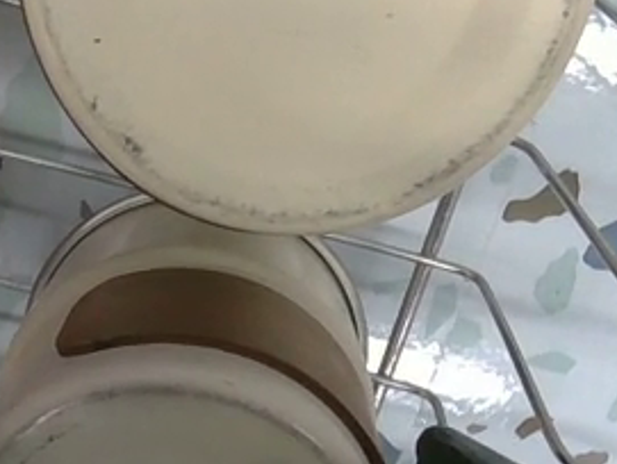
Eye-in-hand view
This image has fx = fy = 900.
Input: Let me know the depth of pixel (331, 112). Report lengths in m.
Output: 0.105 meters from the camera.
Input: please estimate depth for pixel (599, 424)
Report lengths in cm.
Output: Depth: 25.1 centimeters.
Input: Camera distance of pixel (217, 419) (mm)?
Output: 114 millimeters.
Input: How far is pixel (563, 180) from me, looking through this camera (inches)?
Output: It's about 9.1 inches away.
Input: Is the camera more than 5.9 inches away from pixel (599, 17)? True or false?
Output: true
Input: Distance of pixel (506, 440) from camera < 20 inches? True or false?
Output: true
